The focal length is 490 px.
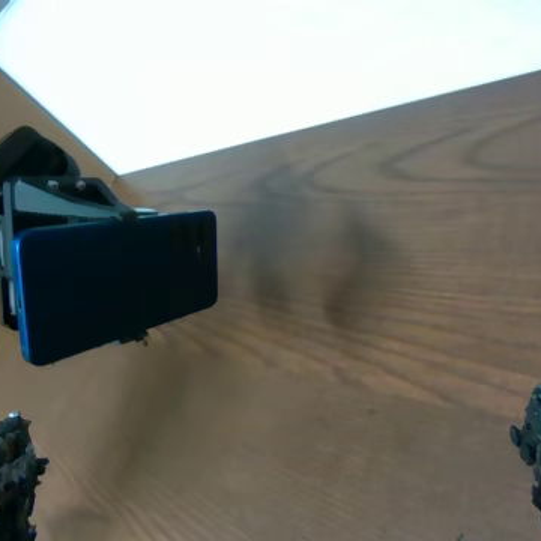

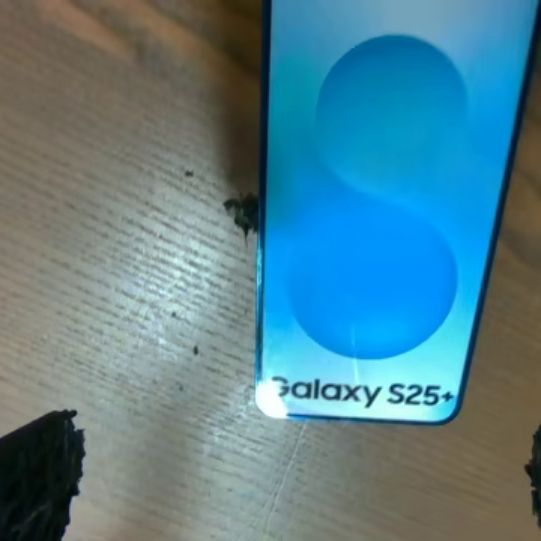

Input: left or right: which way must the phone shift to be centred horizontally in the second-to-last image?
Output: right
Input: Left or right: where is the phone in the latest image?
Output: right
